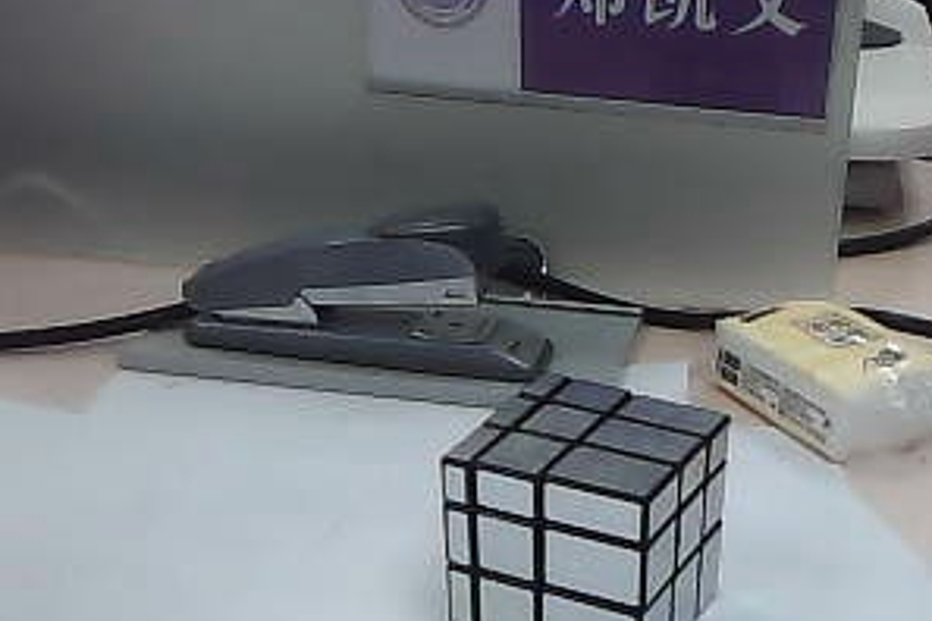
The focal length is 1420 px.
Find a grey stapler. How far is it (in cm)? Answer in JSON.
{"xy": [381, 296], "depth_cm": 52.4}
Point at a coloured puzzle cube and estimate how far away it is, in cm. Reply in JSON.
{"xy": [582, 490], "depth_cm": 35.0}
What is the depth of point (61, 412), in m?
0.498
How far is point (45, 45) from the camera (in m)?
0.586
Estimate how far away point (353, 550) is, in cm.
42.8
